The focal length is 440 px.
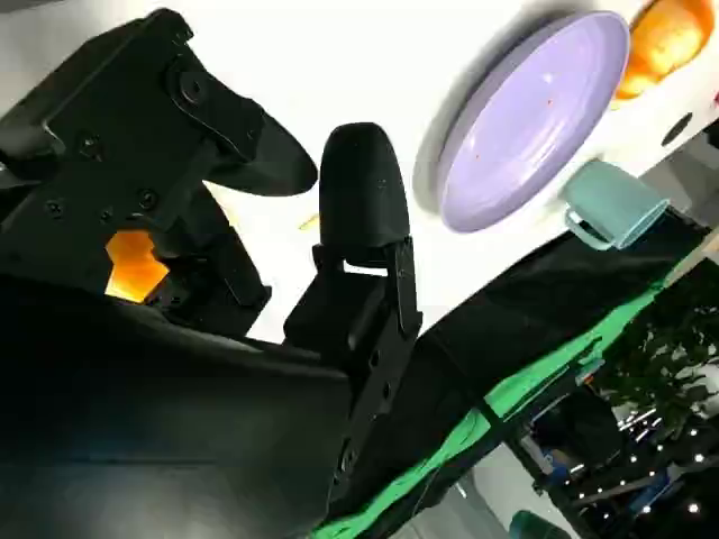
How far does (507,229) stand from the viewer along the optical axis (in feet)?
1.721

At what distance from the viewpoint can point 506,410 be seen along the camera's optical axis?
105.5cm

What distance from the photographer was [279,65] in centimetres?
20.3

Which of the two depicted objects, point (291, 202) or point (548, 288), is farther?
point (548, 288)

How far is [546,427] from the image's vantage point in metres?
3.058

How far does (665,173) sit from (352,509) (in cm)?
179.6

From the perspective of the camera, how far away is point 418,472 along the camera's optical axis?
0.909m

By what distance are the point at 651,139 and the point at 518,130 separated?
37.8 centimetres

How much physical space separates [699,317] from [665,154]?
3455 millimetres

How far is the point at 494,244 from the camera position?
0.533m

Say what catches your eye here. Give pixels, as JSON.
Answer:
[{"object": "roll", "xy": [135, 261]}]

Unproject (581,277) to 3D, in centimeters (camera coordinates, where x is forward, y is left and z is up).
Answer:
(101.6, -51.3, -0.9)

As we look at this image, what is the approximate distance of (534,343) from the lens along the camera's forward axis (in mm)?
953

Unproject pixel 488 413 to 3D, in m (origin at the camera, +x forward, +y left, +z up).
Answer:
(0.888, -0.258, -0.284)

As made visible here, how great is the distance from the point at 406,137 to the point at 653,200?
0.356 meters

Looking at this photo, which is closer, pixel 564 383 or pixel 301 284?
pixel 301 284

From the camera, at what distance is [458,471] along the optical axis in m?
1.206

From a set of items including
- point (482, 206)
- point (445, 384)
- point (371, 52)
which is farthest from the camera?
point (445, 384)
